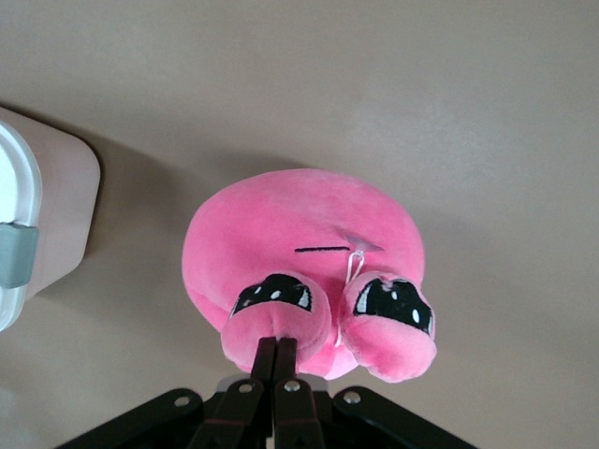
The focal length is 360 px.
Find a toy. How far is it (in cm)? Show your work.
Position in the image: (304, 254)
Edge pixels: (183, 275), (422, 275)
Size in the image = 422 - 183 = 239 px
Physical size ≈ 15.1 cm
Distance from the camera = focal length · physical size / size in the image = 360 · 15.1 / 239 = 22.7 cm
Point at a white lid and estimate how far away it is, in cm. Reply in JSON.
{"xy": [20, 170], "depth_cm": 33.0}
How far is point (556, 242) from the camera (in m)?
0.433
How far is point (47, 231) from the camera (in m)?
0.382
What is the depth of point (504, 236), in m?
0.439
